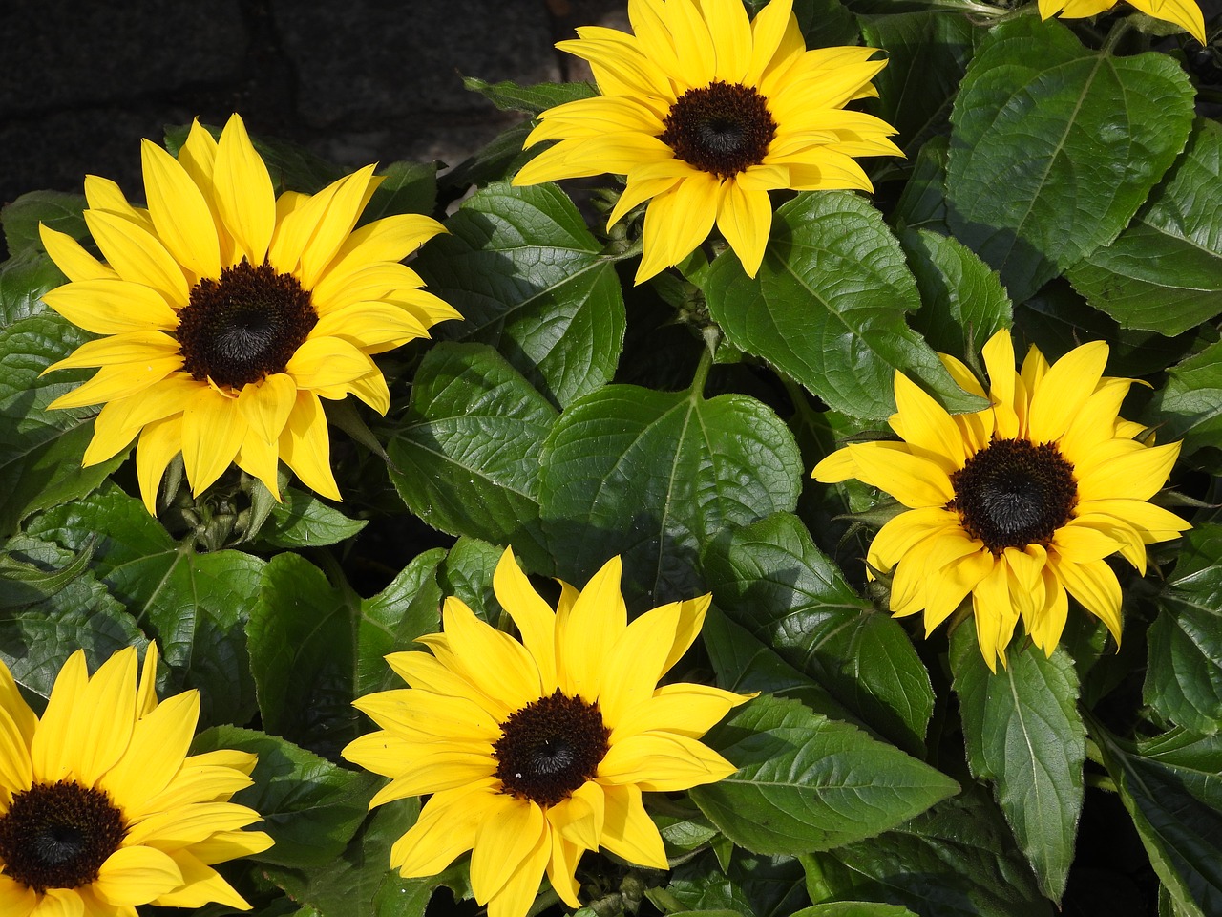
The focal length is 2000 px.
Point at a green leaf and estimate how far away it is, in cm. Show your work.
Pixel: (1055, 143)
Edge pixels: (981, 256), (1118, 57)
Span in the image = √((1118 − 981)² + (256 − 57)²) = 242 px
Real span ≈ 8.1 cm
Distance = focal length × real span ÷ span in the image = 2000 × 8.1 ÷ 242 = 66.9 cm
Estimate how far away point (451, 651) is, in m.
0.58
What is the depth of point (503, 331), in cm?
67.3
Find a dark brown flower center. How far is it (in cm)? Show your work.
Pixel: (243, 324)
Edge pixels: (182, 357), (308, 290)
Span in the image = √((308 − 182)² + (357 − 290)²) = 143 px
Real span ≈ 4.3 cm
Distance = focal length × real span ÷ span in the image = 2000 × 4.3 ÷ 143 = 60.1 cm
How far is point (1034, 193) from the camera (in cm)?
66.9
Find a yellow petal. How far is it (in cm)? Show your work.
Pixel: (243, 191)
Edge pixels: (230, 117), (258, 263)
Span in the image = √((258 − 230)² + (263 − 117)²) = 149 px
Real span ≈ 4.6 cm
Distance = focal length × real span ÷ span in the image = 2000 × 4.6 ÷ 149 = 61.7 cm
